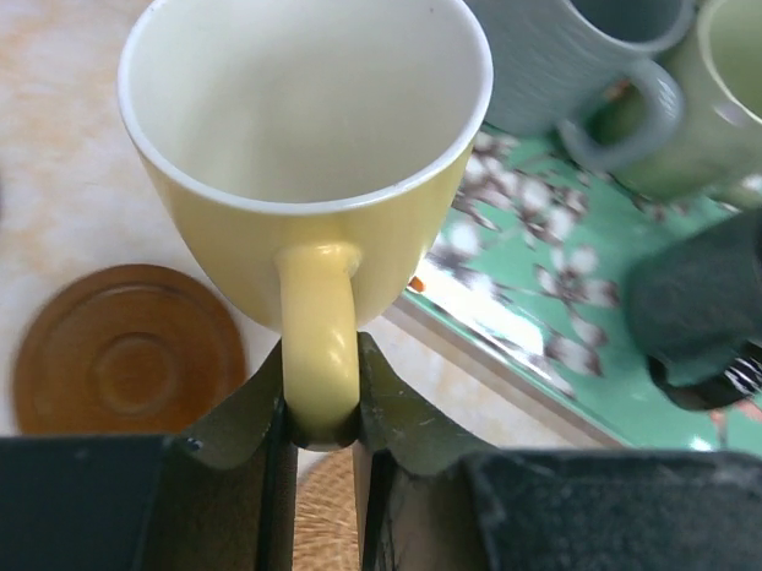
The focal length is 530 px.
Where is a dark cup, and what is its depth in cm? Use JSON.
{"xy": [731, 298], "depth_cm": 22.7}
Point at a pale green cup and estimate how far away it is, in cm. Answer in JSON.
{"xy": [752, 63], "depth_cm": 29.2}
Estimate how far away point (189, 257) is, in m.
0.280
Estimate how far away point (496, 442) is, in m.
0.276
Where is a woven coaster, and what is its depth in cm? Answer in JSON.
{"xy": [327, 518], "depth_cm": 24.9}
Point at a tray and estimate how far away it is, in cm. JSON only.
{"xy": [546, 230], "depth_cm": 30.9}
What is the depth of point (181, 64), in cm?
13.4
